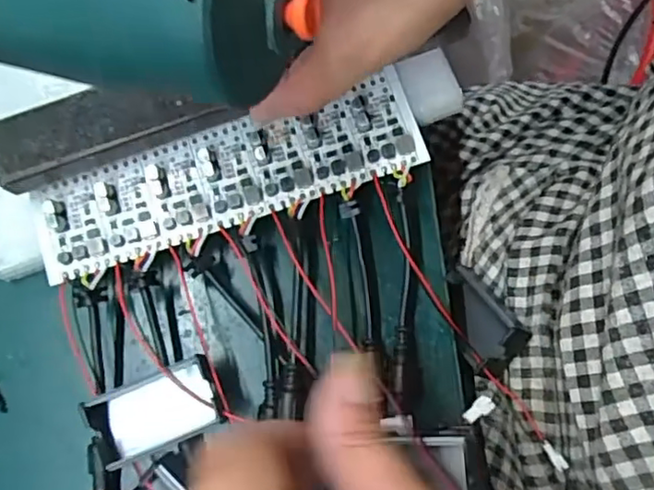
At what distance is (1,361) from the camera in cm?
27.7

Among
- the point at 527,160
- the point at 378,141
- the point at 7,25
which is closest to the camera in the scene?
the point at 7,25

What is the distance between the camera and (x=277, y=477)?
160 mm

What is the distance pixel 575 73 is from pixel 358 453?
788 mm

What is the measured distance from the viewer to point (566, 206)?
312 millimetres

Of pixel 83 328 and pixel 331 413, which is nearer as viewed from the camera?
pixel 331 413

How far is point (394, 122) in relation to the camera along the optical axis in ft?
0.908

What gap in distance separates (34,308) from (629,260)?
250 millimetres

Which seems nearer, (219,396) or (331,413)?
(331,413)

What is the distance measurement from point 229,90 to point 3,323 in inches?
7.44

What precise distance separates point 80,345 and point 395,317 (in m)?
0.135

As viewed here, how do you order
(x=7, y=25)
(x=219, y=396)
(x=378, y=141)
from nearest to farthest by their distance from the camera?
(x=7, y=25)
(x=219, y=396)
(x=378, y=141)

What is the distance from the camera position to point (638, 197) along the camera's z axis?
210 mm

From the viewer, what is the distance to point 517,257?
30.5cm

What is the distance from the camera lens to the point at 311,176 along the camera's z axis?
27.2cm

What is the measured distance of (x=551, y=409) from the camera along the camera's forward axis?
276mm

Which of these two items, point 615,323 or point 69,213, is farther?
point 69,213

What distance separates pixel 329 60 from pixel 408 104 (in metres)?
0.063

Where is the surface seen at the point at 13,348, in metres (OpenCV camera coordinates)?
(-0.142, 0.047, 0.278)

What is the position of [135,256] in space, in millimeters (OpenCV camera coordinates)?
(-84, 5, 268)

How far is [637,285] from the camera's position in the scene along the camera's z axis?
0.690 feet

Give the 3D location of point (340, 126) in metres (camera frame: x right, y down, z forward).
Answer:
(0.006, -0.053, 0.277)

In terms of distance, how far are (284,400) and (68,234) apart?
0.119 metres
